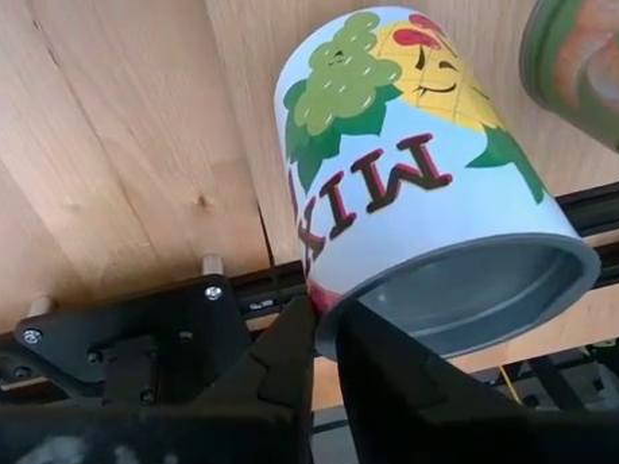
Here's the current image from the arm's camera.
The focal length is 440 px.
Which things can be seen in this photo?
A fruit-decorated can, part of another can, black gripper fingers, a black bracket with screws, a dark rail and a wooden surface

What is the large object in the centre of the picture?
A can with cartoon fruit on it

Longest side of the white can labelled MIX at (389, 159) — how long?
107 mm

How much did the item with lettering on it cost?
The photo doesn't show its price, so I can't tell.

width of the white can labelled MIX at (389, 159)?
59 mm

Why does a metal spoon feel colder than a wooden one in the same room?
Metal conducts heat away from your hand faster than wood does.

